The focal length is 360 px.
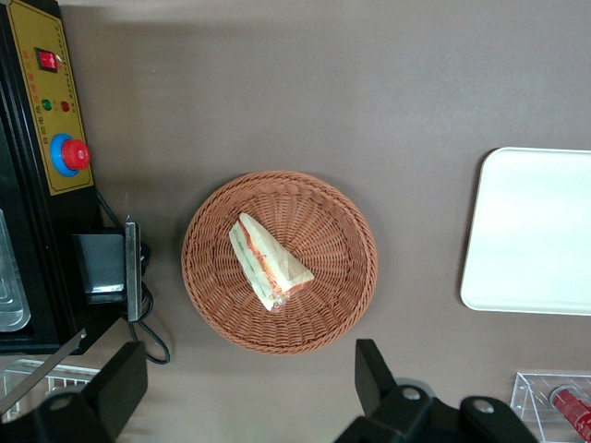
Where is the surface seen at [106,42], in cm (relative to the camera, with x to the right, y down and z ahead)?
(-27.6, -26.5, 51.3)

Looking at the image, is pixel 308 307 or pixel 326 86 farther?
pixel 308 307

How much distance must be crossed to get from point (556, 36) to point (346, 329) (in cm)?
50.9

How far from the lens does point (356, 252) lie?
21.63 inches

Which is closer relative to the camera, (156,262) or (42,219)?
(42,219)

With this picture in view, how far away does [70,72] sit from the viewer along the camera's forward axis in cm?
50.6

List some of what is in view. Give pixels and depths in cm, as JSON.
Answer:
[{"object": "basket", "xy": [347, 276], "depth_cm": 57.6}, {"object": "sandwich", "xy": [269, 260], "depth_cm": 48.6}]

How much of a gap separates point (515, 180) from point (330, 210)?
287mm

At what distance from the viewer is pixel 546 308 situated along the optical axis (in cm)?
59.5

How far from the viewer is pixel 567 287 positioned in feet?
1.92

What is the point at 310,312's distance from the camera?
0.59m

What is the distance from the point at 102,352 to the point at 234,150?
444 millimetres

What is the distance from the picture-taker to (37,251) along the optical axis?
0.44 metres

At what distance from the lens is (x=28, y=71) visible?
0.42 meters

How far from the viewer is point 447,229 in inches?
22.40

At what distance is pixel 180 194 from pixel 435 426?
531 millimetres

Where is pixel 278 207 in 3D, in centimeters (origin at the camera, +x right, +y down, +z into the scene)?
(-3.0, -2.9, 55.0)

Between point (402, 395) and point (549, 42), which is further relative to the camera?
point (549, 42)
